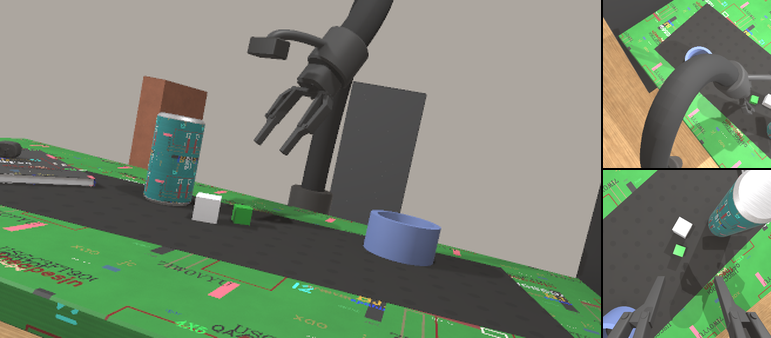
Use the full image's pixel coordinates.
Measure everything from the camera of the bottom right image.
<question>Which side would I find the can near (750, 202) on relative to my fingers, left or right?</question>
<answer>right</answer>
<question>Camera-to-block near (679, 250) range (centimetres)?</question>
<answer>19.6</answer>
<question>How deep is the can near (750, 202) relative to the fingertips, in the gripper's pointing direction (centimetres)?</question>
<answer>3.1</answer>
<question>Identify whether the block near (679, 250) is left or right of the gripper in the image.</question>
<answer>left</answer>
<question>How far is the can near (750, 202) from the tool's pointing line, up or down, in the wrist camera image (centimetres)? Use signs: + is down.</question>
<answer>-8.5</answer>
